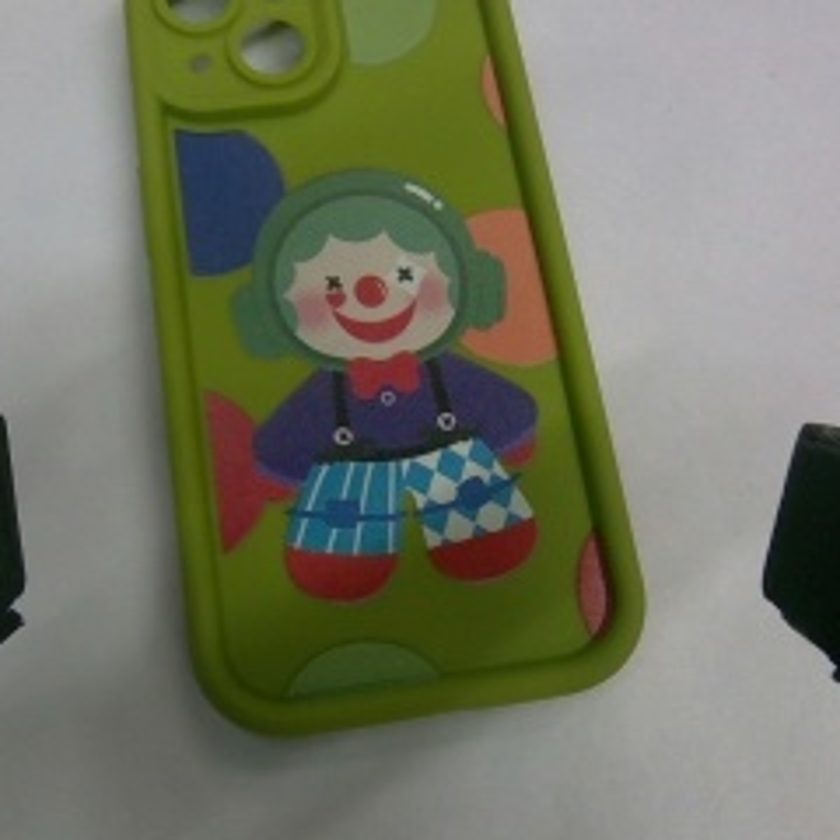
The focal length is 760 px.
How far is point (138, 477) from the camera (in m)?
0.139
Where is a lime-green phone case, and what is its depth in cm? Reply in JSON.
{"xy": [411, 575], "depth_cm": 12.6}
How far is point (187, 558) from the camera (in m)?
0.126
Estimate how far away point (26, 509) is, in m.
0.137
